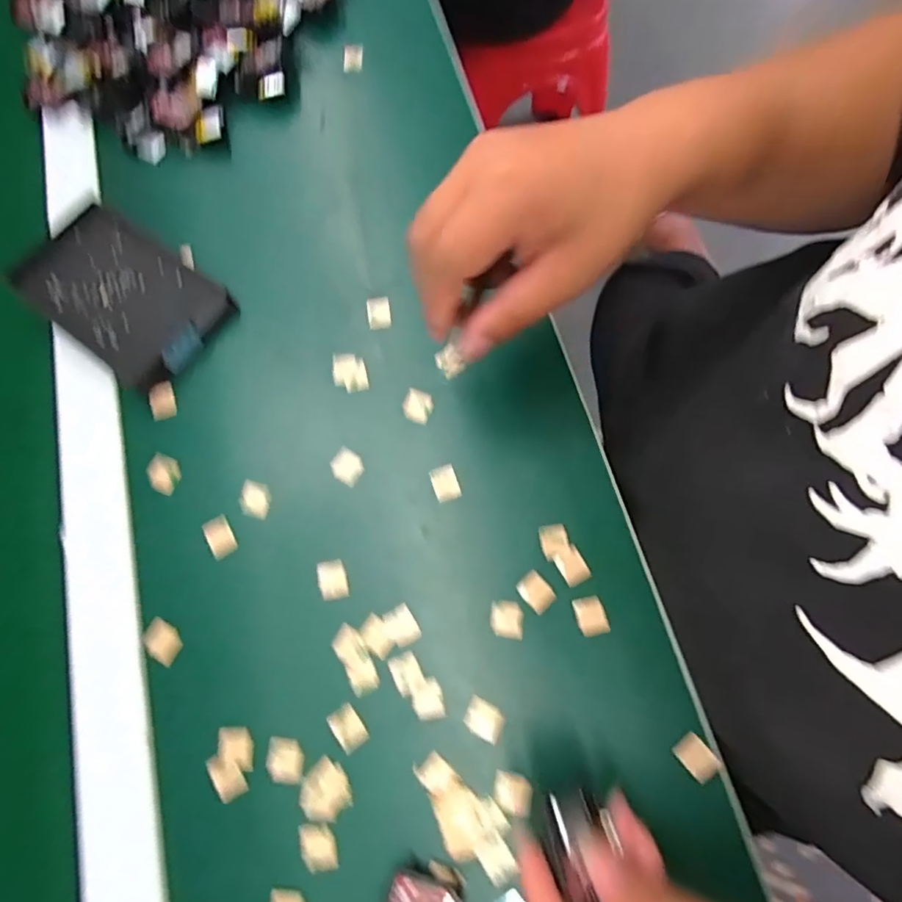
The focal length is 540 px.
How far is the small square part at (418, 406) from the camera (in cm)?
35.5
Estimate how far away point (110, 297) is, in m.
0.37
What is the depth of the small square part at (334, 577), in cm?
32.4
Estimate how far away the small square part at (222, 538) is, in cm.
33.4
